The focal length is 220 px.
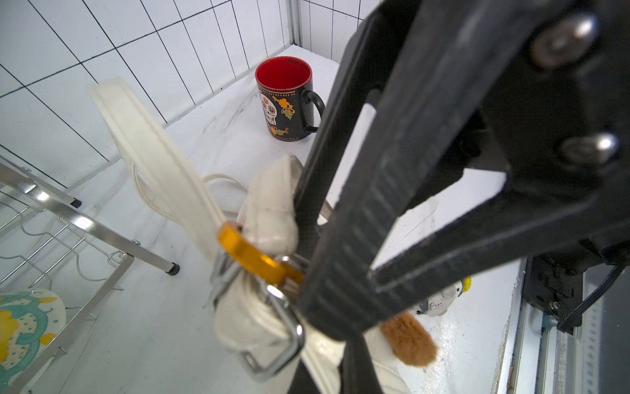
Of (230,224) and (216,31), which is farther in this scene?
(216,31)

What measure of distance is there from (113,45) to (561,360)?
79.8 cm

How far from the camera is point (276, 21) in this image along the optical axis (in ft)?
1.99

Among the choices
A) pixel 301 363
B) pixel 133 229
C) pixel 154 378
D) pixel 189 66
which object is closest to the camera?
pixel 301 363

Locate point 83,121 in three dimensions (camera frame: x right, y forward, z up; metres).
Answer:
(-0.418, 0.380, 0.122)

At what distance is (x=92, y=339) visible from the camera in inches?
10.68

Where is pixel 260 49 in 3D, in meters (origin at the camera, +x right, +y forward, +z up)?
(-0.180, 0.607, 0.381)

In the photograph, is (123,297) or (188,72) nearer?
(123,297)

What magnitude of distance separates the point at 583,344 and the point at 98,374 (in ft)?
2.00

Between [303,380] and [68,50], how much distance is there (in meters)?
0.53

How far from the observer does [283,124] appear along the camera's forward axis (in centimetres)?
42.0

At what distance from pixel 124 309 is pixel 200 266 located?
9.7cm

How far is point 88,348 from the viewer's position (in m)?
0.27

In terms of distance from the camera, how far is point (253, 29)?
562 mm

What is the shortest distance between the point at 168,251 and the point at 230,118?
283 millimetres

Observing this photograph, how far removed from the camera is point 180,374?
25.8 cm

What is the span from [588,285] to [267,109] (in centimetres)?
56.9

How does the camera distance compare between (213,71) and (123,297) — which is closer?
(123,297)

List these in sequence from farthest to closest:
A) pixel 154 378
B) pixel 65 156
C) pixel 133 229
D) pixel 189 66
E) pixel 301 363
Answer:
1. pixel 189 66
2. pixel 65 156
3. pixel 133 229
4. pixel 154 378
5. pixel 301 363

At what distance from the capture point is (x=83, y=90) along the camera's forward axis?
1.193 feet

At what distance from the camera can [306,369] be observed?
6.2cm

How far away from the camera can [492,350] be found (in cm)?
28.8

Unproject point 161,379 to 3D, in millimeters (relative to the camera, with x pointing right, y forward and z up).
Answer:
(-191, 256, -197)
